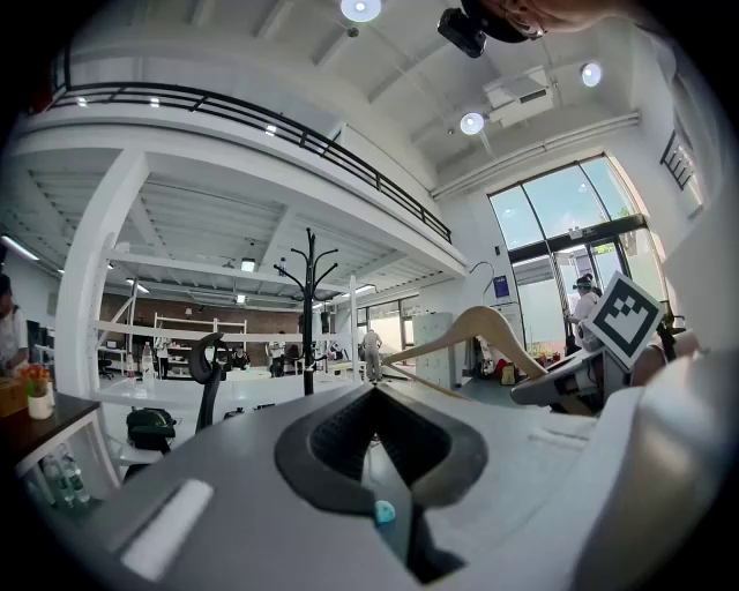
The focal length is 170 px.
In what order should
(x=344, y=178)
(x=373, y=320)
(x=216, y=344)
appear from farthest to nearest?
1. (x=373, y=320)
2. (x=344, y=178)
3. (x=216, y=344)

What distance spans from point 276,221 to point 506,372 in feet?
14.350

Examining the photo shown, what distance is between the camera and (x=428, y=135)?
3090mm

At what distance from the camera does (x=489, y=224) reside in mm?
3418

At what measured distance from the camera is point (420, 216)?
10.766 ft

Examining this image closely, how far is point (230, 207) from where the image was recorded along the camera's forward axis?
1.582 m

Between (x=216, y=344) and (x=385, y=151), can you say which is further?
(x=385, y=151)

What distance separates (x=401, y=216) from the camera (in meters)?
2.125

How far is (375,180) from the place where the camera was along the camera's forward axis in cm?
240.6

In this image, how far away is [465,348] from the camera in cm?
342.2

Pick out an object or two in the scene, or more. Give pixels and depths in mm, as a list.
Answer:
- coat rack (308, 306): 882 mm

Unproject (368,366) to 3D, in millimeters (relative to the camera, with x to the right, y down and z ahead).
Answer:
(-77, 1991, 4555)

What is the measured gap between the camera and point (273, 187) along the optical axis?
1.206 m

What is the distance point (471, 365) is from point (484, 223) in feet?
10.514

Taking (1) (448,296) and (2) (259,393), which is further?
(1) (448,296)

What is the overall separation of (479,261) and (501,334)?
13.412 ft

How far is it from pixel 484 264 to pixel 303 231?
3668 millimetres

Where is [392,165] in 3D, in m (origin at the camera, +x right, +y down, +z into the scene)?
(0.428, -2.720, 3.189)
